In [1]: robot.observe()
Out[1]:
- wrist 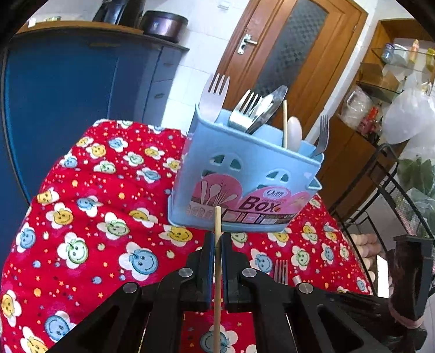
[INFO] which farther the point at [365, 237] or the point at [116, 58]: point at [116, 58]
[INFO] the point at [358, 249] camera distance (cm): 35.5
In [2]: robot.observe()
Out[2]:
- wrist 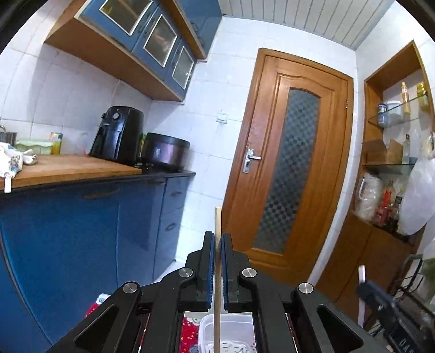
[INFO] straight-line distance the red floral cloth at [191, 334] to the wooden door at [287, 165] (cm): 119.0
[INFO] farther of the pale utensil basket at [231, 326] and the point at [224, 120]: point at [224, 120]
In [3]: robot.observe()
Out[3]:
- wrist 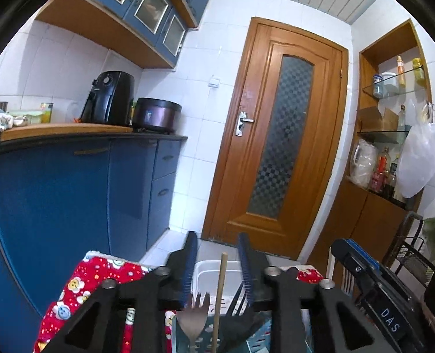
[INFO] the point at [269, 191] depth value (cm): 129.6
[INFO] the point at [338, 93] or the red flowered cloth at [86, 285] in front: red flowered cloth at [86, 285]
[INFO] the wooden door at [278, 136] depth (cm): 121.6
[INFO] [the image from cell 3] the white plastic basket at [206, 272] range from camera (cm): 25.7
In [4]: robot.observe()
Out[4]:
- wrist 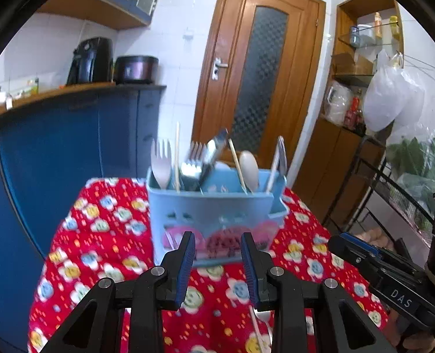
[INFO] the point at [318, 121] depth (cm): 113.8
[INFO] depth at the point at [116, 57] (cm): 108.9
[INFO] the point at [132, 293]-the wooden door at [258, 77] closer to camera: point at [132, 293]
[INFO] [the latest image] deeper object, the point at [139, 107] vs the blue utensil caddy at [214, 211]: point at [139, 107]
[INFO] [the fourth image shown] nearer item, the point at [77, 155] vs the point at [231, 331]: point at [231, 331]
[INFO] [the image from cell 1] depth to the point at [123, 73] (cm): 58.4
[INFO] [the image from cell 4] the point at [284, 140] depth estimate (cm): 139.0
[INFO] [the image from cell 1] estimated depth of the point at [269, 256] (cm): 21.6
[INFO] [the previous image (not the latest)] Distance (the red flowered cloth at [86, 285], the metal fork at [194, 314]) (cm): 24.9
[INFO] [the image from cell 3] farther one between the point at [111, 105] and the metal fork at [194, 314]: point at [111, 105]
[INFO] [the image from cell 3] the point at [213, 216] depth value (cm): 138.2
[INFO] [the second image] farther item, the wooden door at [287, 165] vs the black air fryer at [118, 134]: wooden door
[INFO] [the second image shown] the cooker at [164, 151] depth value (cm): 105.3
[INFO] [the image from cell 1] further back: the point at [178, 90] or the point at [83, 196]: point at [178, 90]
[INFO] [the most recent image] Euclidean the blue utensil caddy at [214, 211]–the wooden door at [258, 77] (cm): 130.4
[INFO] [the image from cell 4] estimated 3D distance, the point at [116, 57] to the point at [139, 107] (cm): 72.8
